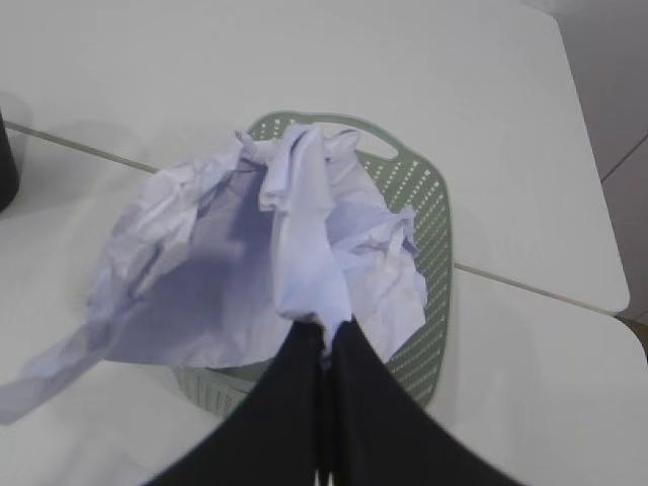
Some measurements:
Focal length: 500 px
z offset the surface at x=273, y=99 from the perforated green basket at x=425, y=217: 142 mm.
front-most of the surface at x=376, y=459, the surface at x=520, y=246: The surface at x=376, y=459.
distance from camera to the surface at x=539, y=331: 408 mm.
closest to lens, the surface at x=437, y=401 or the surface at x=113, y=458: The surface at x=113, y=458.
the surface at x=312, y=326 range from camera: 107 mm.
